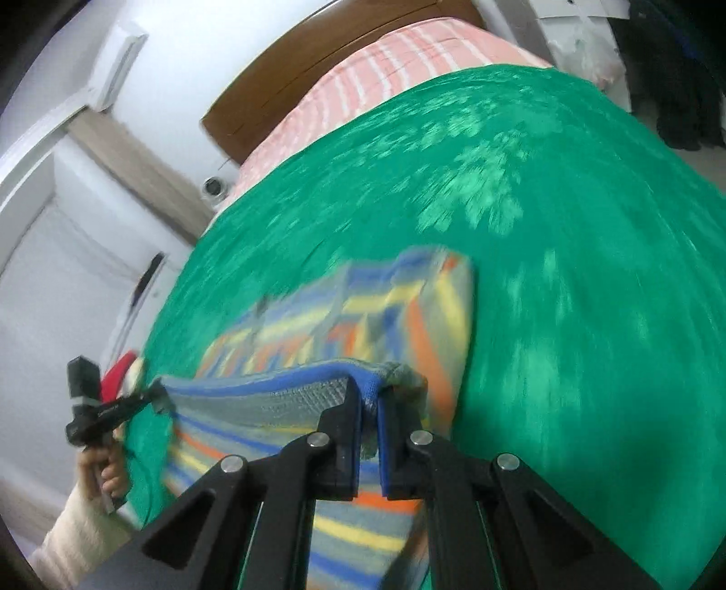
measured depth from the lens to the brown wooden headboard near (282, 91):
1.169 m.
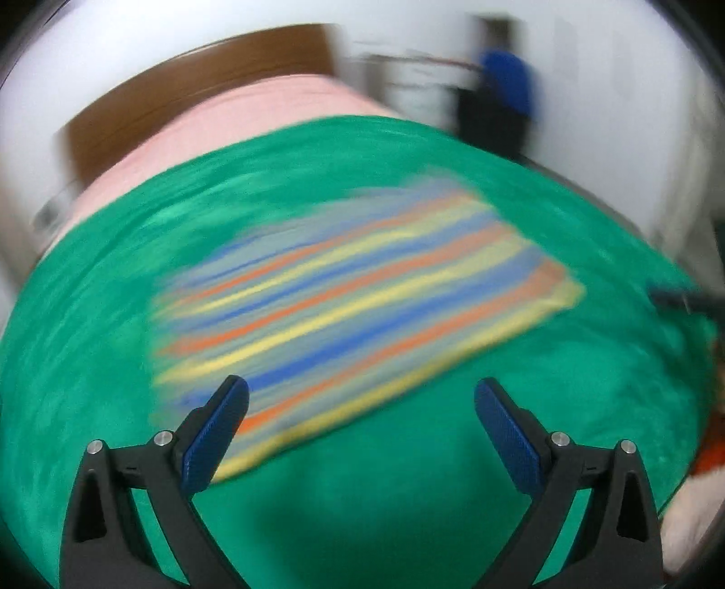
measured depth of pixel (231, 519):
0.121 m.
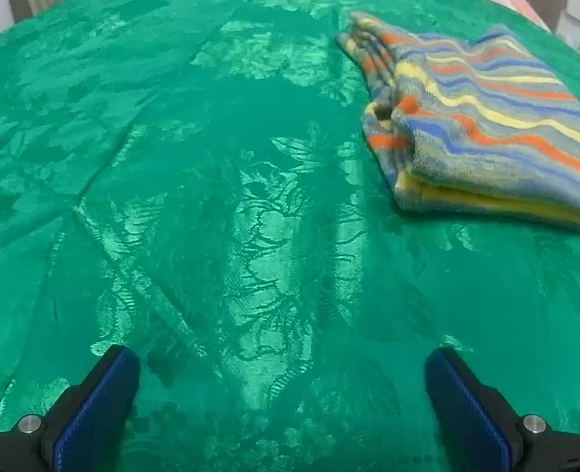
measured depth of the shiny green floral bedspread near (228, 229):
0.135 m.
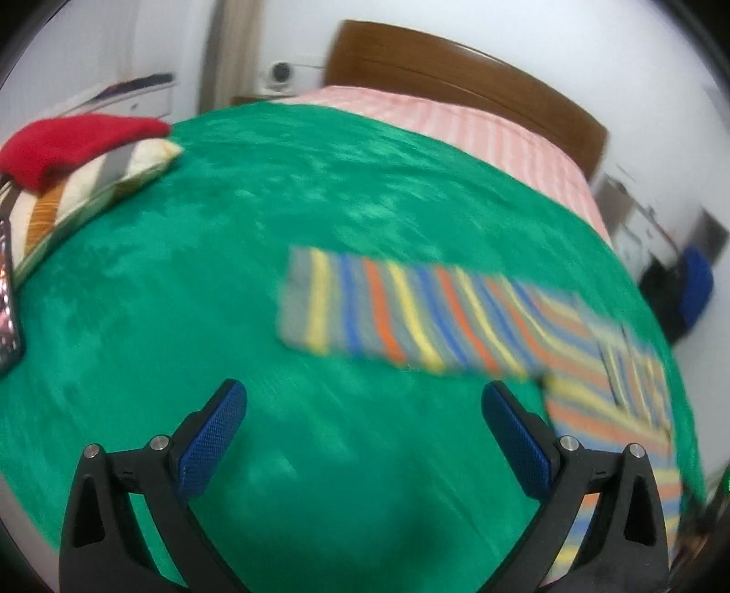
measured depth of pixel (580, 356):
0.260 m.
